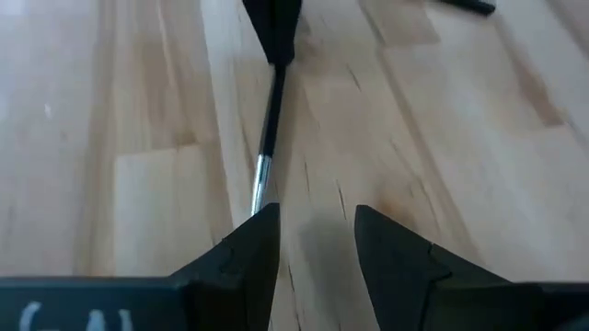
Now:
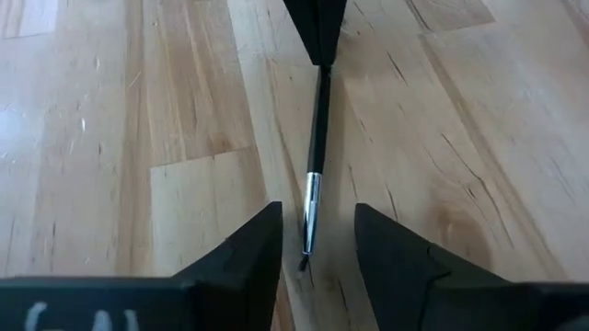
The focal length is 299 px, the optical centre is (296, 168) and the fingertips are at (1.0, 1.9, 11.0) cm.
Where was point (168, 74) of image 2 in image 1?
[139, 70]
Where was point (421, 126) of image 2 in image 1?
[371, 129]
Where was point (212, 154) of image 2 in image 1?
[176, 146]
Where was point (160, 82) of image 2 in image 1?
[130, 76]
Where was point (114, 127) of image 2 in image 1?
[81, 116]
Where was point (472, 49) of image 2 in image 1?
[421, 65]
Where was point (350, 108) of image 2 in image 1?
[306, 108]
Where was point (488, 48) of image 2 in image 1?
[434, 65]
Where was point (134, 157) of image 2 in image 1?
[100, 145]
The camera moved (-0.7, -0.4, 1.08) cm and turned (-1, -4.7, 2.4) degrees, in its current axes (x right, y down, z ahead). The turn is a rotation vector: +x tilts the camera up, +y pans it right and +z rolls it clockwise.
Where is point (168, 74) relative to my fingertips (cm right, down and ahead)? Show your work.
Match in image 1: (139, 70)
Lens distortion: small
Without the rotation = (139, 70) rotated by (1, 4.7, -2.4) degrees = (164, 74)
Shift in x = 164 - 168 = -4 px, too small to triangulate
Estimated depth ≈ 13.7 cm
Right of the camera = (x - centre x) * depth / focal length = (168 - 296) * 13.7 / 299 = -5.9 cm
Down from the camera = (y - centre y) * depth / focal length = (74 - 168) * 13.7 / 299 = -4.3 cm
From the fingertips = (right, down, depth) - fingertips = (-5.9, -4.3, 13.7) - (1.0, 1.9, 11.0) = (-6.9, -6.2, 2.7) cm
Between the fingers? no
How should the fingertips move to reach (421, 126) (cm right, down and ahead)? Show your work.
Match in image 1: (371, 129)
Lens distortion: small
Without the rotation = (371, 129) rotated by (1, 4.7, -2.4) degrees = (396, 119)
Shift in x = 396 - 421 = -25 px
Pixels from centre = 396 - 296 = 100 px
Depth = (focal length * move right - pixels from centre * move ahead) / shift = (299 * (-0.7) - 100 * 1.08) / (-25) = (-209.3 - 108) / (-25) = -317.3 / (-25) = 12.7 cm
Right of the camera = (x - centre x) * depth / focal length = (421 - 296) * 12.7 / 299 = 5.3 cm
Down from the camera = (y - centre y) * depth / focal length = (126 - 168) * 12.7 / 299 = -1.8 cm
From the fingertips = (right, down, depth) - fingertips = (5.3, -1.8, 12.7) - (1.0, 1.9, 11.0) = (4.3, -3.7, 1.7) cm
Between the fingers? no
